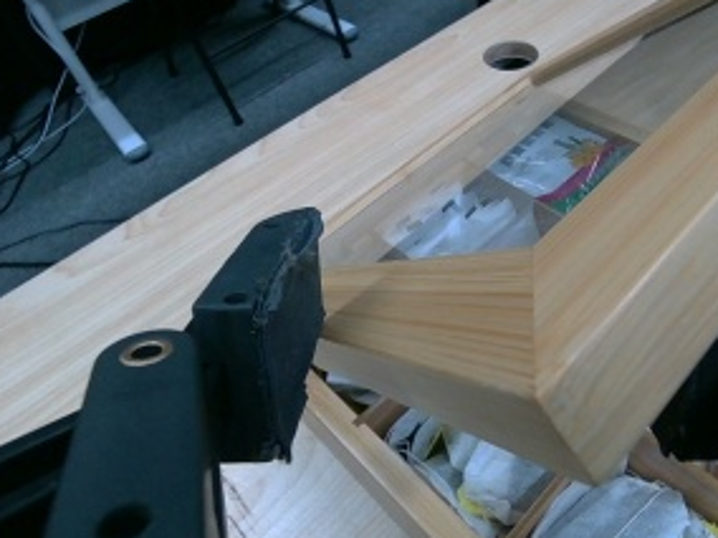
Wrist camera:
**How much more distant from the viewpoint is pixel [29, 51] than pixel [327, 215]?
(A) 1.50 m
(B) 2.24 m**
A

**From the camera, how far is pixel [355, 97]?
(A) 0.29 m
(B) 0.49 m**
B

**Could you estimate how far pixel [357, 16] is from the camera?
(A) 1.01 m
(B) 4.00 m
(C) 7.98 m
(D) 2.00 m**
D

**how much deeper in the frame is pixel [94, 180] than pixel [590, 21]
(A) 1.17 m
(B) 1.86 m**
A

**What is the Euclidean distance between pixel [372, 23] and pixel [94, 180]?
(A) 0.62 m
(B) 1.05 m
(C) 0.37 m**
B

